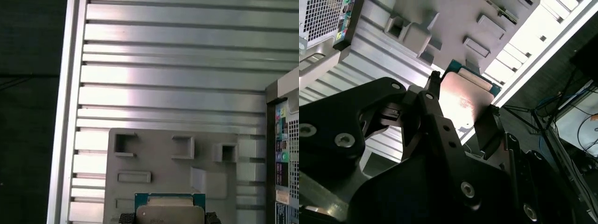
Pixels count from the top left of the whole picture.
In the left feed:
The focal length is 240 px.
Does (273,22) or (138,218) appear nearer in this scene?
(138,218)

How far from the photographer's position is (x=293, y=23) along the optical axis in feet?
1.476

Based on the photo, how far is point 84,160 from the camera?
0.416m

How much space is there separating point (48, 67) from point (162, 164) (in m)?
1.163

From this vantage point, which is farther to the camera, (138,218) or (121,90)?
(121,90)

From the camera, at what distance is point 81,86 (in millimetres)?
443

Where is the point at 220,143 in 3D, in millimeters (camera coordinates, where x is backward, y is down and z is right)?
(-370, 49, 110)

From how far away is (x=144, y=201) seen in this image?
0.504 ft

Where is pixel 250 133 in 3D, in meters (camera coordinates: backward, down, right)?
(-0.416, 0.037, 0.175)

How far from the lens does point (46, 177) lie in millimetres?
1242

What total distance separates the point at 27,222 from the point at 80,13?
1.156 metres

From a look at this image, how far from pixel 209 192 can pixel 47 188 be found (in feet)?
3.856

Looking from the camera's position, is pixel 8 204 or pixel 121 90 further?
pixel 8 204

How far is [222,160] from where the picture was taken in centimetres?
39.7

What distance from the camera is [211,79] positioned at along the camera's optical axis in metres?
0.436

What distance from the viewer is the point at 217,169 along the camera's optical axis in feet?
1.313

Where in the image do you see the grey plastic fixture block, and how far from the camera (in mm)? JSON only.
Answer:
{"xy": [156, 163], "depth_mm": 404}

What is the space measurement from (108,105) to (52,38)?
3.733 ft
